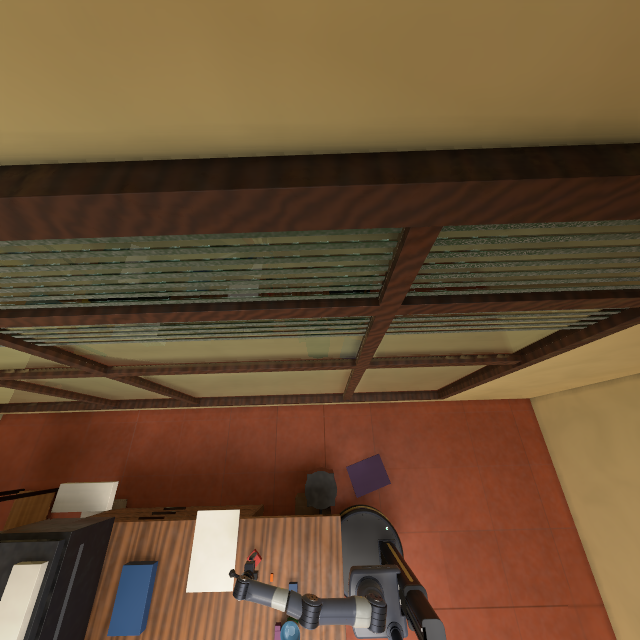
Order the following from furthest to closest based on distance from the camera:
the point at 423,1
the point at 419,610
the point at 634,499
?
the point at 634,499, the point at 419,610, the point at 423,1

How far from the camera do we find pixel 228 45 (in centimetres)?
27.5

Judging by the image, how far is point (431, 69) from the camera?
0.974 ft

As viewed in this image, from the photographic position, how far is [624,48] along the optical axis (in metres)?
0.285

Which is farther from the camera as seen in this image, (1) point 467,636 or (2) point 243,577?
(1) point 467,636

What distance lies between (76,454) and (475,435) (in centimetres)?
392.4

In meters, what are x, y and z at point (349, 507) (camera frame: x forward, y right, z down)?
(2.257, 0.255, 1.619)

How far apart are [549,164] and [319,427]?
8.638 feet

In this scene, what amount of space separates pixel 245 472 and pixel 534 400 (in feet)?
9.682

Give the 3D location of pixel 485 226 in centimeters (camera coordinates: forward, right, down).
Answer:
(46.6, 29.5, -16.7)

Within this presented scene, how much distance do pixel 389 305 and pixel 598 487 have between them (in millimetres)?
2777

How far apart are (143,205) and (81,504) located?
2327mm

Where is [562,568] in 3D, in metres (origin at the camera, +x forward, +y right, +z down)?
(2.135, 1.981, 2.030)

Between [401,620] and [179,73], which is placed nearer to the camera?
[179,73]

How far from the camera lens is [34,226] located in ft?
1.304

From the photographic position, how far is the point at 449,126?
1.152 feet

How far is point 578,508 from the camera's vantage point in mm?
2221

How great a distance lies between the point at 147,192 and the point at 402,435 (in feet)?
9.165

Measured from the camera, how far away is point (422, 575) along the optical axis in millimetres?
2132

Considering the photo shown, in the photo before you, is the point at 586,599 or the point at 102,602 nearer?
the point at 102,602

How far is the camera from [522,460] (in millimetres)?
2471

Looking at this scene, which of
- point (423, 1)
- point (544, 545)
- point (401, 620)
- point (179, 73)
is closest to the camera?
point (423, 1)

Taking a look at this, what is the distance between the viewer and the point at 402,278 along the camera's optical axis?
0.576 metres
